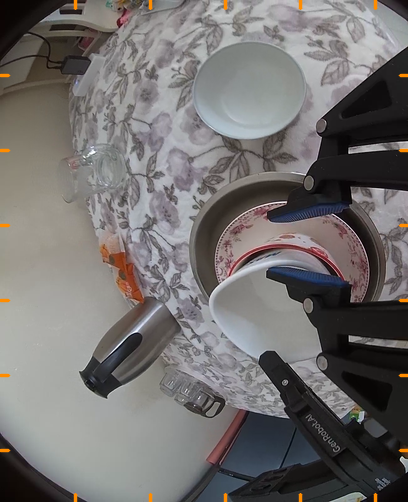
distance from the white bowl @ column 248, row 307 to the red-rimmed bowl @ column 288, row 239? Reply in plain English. The distance is about 0.08 m.
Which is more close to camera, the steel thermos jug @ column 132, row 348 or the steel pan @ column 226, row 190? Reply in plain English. The steel pan sits closer.
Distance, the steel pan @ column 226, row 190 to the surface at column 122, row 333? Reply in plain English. Estimated: 0.36 m.
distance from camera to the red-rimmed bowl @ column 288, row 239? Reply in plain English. 0.15 m.
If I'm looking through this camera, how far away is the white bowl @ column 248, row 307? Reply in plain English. Its depth is about 0.19 m.
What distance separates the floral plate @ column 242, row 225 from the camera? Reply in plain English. Somewhere near 0.21 m.
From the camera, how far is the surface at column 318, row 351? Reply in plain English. Around 0.14 m.
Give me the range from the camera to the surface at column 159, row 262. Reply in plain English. Somewhere near 0.36 m.
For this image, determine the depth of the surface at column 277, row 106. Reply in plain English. 0.17 m, roughly.
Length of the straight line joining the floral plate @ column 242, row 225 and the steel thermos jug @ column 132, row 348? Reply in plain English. I'd say 0.29 m.
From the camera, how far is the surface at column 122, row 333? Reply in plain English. I'd estimate 0.34 m.
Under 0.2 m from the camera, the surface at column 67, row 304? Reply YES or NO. NO
